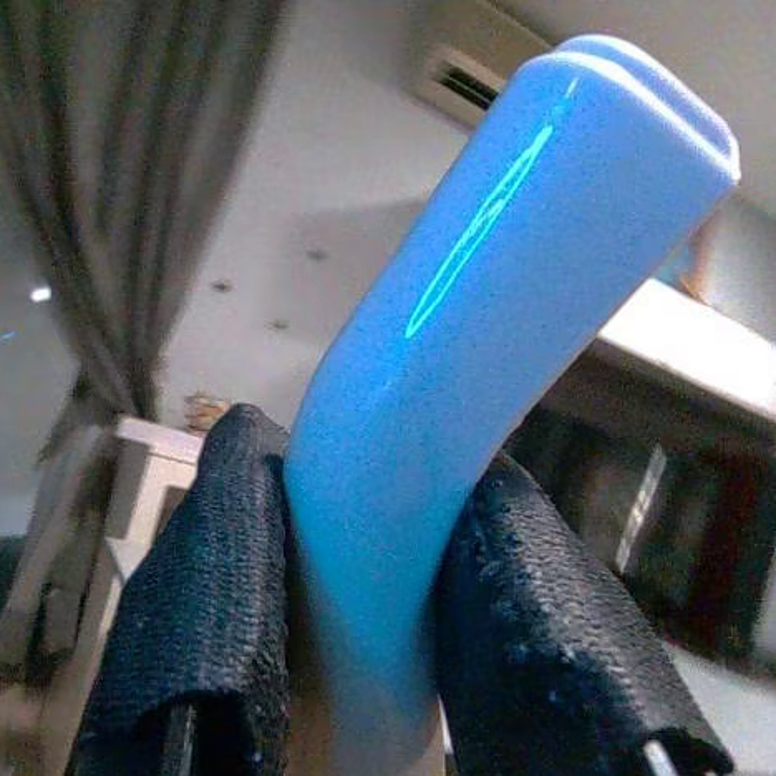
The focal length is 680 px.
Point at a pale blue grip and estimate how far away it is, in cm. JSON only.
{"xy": [597, 161], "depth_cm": 6.5}
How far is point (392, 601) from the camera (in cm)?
7.3
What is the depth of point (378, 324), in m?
0.072
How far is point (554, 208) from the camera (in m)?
0.066
